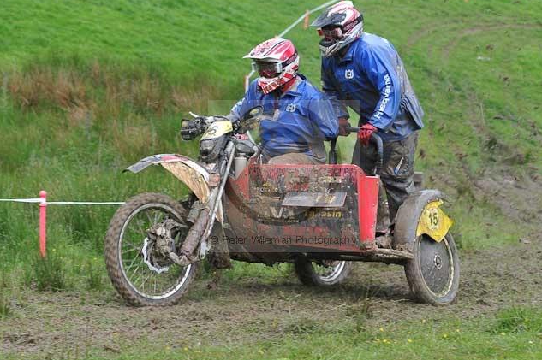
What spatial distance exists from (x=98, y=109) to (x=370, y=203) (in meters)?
14.7

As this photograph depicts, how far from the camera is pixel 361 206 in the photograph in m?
16.0

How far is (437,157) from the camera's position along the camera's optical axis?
34918mm

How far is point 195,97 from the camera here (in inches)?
1288

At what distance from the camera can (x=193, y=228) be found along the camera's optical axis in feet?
50.2

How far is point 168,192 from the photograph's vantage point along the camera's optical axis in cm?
2221

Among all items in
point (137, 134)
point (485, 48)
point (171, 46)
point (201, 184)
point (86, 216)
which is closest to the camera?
point (201, 184)

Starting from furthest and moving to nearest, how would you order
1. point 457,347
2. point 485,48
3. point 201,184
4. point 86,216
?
point 485,48 → point 86,216 → point 201,184 → point 457,347

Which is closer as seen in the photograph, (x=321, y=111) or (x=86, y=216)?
(x=321, y=111)

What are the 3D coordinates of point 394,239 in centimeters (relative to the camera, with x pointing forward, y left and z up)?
(1695, -104, -51)

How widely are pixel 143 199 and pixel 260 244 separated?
1.57 metres

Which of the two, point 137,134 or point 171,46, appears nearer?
point 137,134

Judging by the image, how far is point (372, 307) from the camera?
16.1 metres

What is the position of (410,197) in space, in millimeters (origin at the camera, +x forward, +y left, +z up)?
(17336, -1207, -156)

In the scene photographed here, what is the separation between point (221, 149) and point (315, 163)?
1215 millimetres

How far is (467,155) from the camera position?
36070mm

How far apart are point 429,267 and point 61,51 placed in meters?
19.2

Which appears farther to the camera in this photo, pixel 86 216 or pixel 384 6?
pixel 384 6

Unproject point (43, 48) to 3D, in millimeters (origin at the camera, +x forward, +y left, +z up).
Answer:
(37118, 4213, 2439)

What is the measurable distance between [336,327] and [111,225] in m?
1.91

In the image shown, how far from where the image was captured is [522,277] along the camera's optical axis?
65.3 ft

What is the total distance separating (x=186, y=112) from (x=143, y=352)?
1920 centimetres

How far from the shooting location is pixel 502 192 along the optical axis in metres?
32.1
